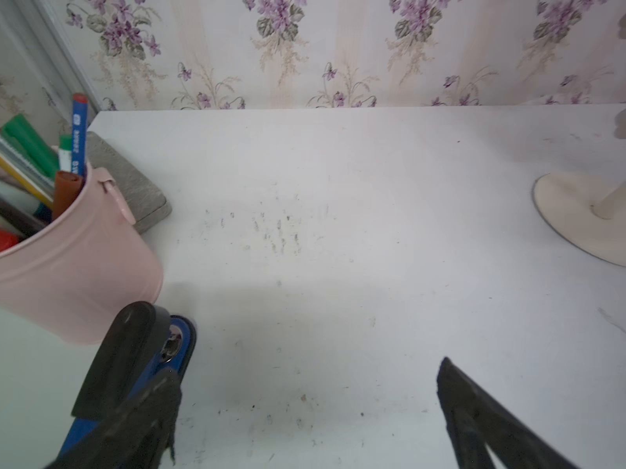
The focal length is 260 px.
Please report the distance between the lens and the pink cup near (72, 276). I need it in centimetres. 15.5 centimetres, roughly.
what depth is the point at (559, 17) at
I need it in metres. Looks like 0.416 metres.
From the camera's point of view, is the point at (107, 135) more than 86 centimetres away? No
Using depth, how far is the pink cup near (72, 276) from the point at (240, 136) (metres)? Looks like 0.280 metres.
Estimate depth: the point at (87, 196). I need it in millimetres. The camera is 157 millimetres from the point at (87, 196).
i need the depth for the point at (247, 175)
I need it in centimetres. Approximately 33.8 centimetres.
